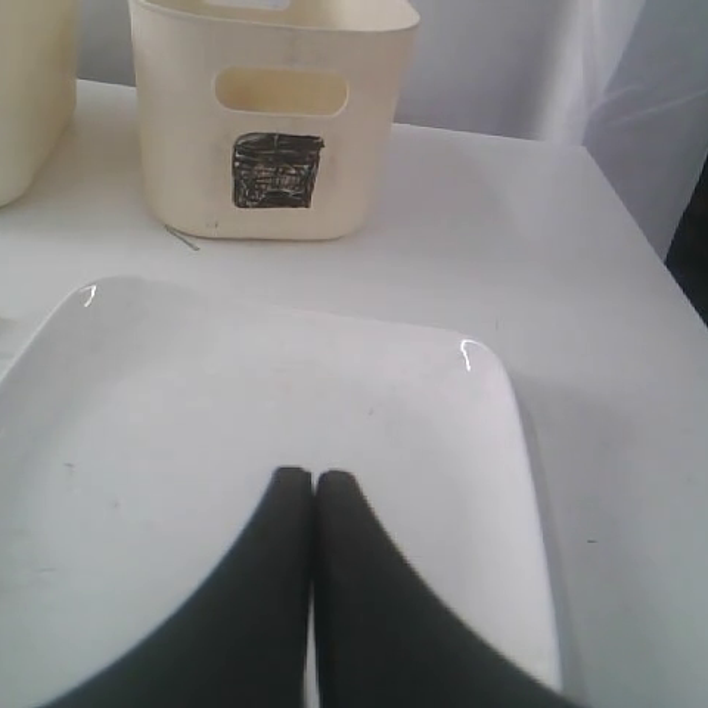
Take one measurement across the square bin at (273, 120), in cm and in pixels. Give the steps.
Physical size ≈ 15.9 cm
Edges: (139, 120), (393, 120)
Size in pixels = 393 - 139 = 254 px
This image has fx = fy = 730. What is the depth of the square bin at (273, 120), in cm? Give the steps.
Distance from the camera = focal length × physical size / size in pixels = 730 × 15.9 / 254 = 45.7 cm
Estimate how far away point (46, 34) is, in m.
0.50
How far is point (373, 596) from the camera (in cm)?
7.9
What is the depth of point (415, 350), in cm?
38.9
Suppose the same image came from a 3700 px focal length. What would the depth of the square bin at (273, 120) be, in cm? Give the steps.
Distance from the camera = focal length × physical size / size in pixels = 3700 × 15.9 / 254 = 231.6 cm
